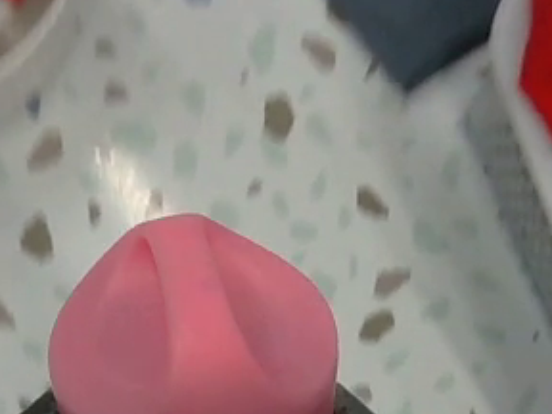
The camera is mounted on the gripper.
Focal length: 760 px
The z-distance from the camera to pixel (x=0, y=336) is 330 mm.
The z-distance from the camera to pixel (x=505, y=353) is 391 mm.
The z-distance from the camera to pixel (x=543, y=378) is 395 mm.
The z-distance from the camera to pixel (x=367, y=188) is 379 mm.
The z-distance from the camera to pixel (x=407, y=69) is 377 mm.
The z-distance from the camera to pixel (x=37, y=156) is 341 mm.
